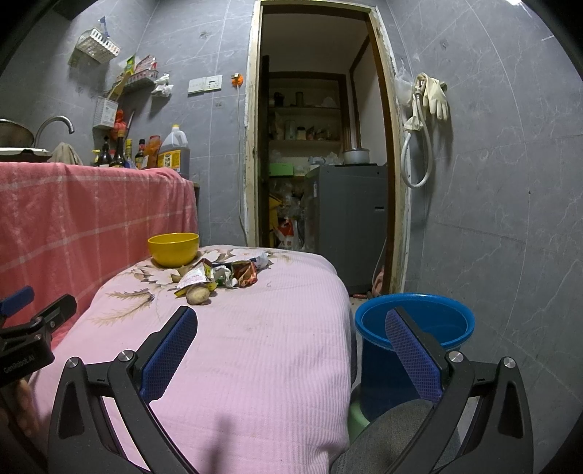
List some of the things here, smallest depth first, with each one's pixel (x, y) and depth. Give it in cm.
1. potato: [196, 295]; 30.3 cm
2. crumpled snack wrapper: [202, 273]; 34.1 cm
3. blue plastic bucket: [385, 384]; 34.2 cm
4. crumpled snack wrapper: [223, 277]; 38.2 cm
5. crumpled snack wrapper: [245, 272]; 39.6 cm
6. yellow bowl: [175, 249]; 47.1 cm
7. white rubber glove: [434, 97]; 60.9 cm
8. dark glass bottle: [118, 160]; 69.1 cm
9. plastic oil jug: [173, 153]; 74.1 cm
10. dark glass bottle: [139, 157]; 82.1 cm
11. gray refrigerator: [345, 206]; 132.0 cm
12. metal cooking pot: [356, 156]; 141.1 cm

